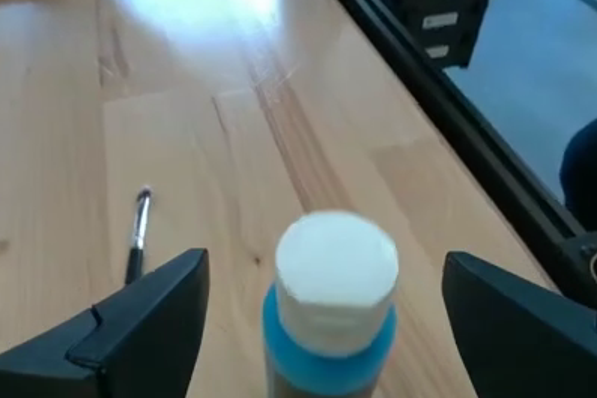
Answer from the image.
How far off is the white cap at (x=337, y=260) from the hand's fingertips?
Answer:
0.7 cm.
